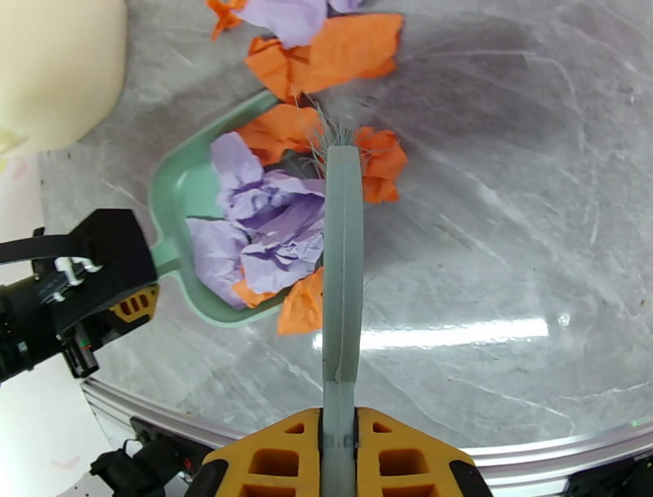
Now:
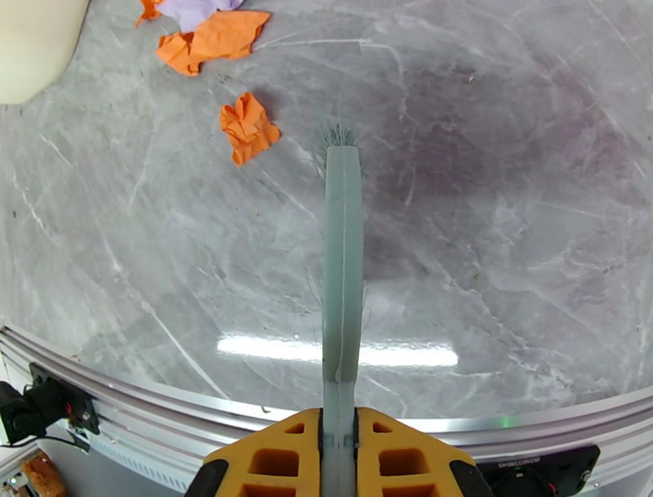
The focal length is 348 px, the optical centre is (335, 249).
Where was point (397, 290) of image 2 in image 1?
[581, 326]
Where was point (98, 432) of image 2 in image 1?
hidden
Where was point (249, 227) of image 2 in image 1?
[431, 280]
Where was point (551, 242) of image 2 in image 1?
out of view
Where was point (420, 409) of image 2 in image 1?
[585, 425]
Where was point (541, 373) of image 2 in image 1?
out of view
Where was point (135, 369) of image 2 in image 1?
hidden
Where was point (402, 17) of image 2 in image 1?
[556, 25]
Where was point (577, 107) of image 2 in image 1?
out of view
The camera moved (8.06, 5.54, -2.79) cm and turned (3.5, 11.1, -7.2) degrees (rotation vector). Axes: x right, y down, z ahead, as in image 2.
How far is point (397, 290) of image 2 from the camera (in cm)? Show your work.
Match in image 1: (581, 326)
Lens distortion: too large to triangulate
Depth ~ 23.9 cm
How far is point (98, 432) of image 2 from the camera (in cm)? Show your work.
Match in image 1: hidden, so can't triangulate
Depth ~ 33.6 cm
